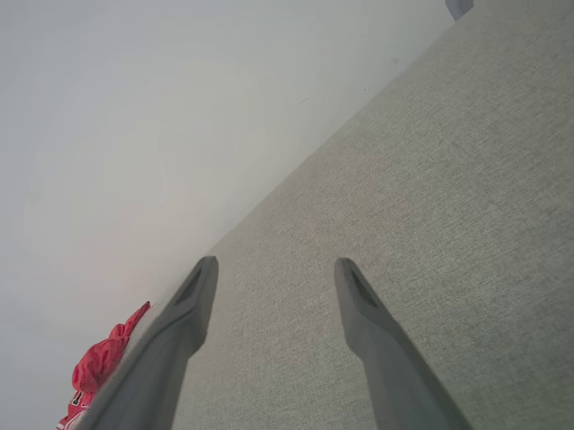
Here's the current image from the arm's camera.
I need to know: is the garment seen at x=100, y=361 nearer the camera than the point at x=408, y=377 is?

no

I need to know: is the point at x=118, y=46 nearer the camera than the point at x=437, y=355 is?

no

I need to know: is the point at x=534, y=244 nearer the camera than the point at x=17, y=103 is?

yes

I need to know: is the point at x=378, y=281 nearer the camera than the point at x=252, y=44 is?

yes

